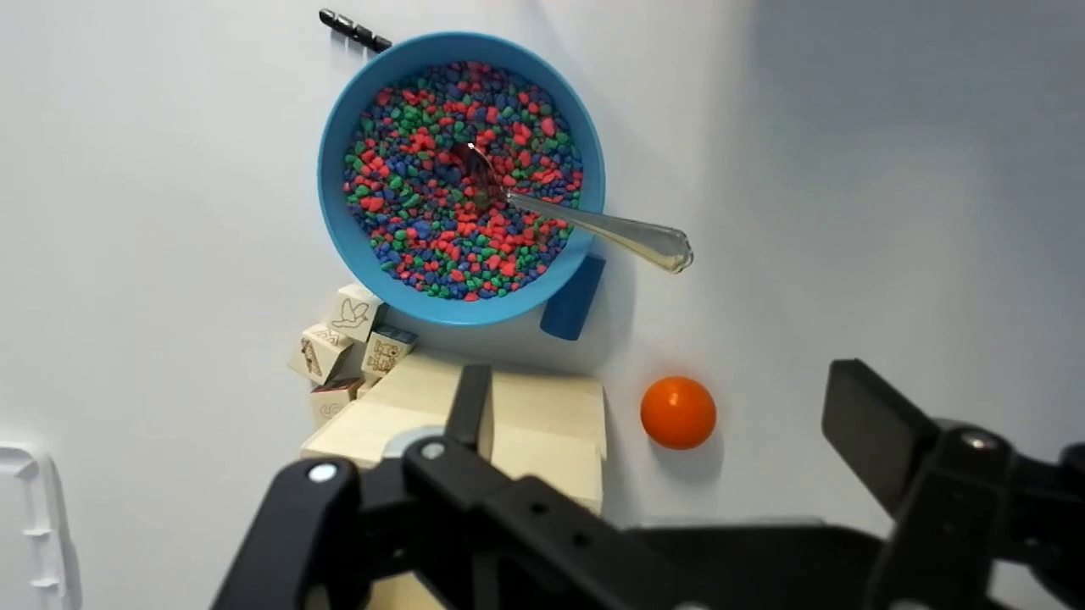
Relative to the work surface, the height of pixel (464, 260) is 4 cm.
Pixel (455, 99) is 4 cm above the work surface.
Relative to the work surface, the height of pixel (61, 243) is 0 cm.
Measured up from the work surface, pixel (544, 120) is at 4 cm.
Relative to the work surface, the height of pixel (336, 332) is 2 cm.
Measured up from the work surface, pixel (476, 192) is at 3 cm.
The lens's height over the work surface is 45 cm.
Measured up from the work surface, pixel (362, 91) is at 5 cm.
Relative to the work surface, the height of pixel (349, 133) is 5 cm.
